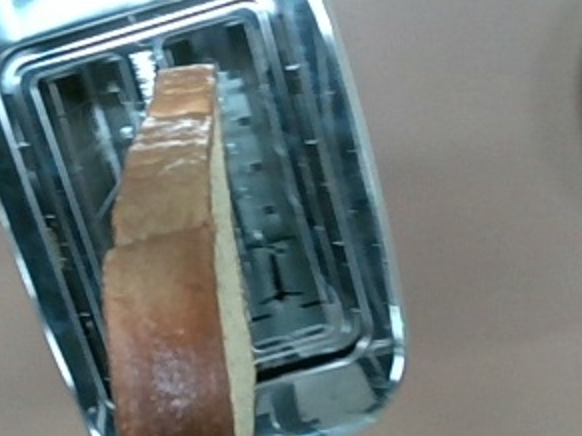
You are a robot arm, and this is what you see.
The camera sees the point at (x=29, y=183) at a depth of 30.7 cm.
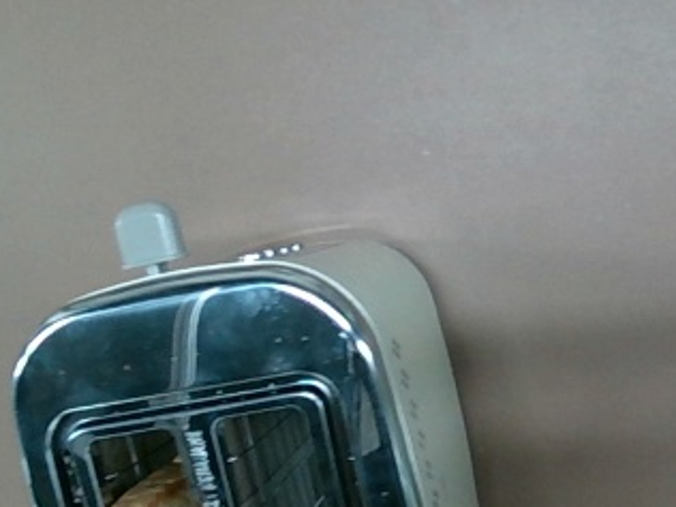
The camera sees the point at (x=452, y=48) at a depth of 46.8 cm.
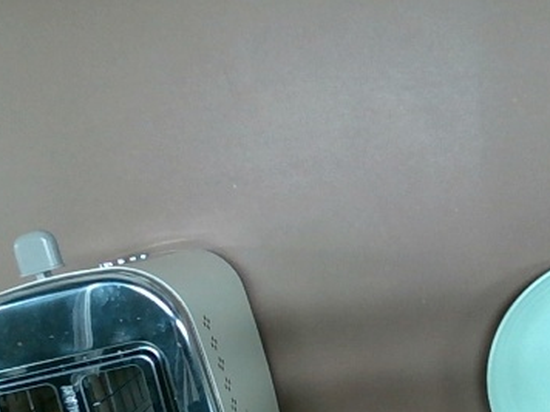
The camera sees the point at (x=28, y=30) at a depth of 52.1 cm.
